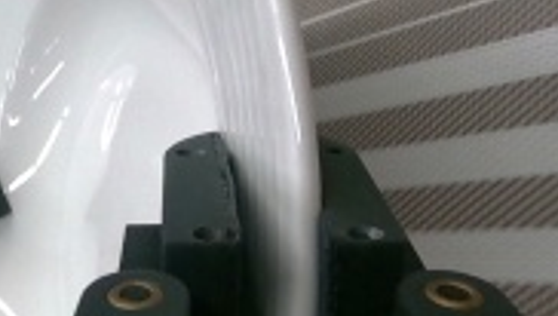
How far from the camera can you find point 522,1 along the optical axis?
0.163m

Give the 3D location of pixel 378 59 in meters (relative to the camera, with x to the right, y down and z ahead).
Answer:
(0.027, -0.028, 0.192)

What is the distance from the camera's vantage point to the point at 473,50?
16.9 cm

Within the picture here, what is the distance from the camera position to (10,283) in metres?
0.226

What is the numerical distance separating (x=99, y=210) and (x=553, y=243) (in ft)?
0.403

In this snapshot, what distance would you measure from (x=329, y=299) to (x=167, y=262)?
0.062 ft

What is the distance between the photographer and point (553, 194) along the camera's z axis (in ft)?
0.475

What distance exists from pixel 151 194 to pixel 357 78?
0.223ft

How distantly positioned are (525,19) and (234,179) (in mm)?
98

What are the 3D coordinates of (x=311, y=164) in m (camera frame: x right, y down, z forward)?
(0.004, 0.001, 0.082)

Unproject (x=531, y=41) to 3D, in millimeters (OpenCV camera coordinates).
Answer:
(57, -26, 158)

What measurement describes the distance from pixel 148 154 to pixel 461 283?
119 mm

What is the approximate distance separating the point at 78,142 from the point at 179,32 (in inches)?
2.60

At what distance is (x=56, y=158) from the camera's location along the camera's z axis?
0.704 feet

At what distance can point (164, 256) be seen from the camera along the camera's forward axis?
0.248ft

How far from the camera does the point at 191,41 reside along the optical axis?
6.18 inches

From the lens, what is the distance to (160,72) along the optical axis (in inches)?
6.85

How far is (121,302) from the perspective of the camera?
6.9 centimetres
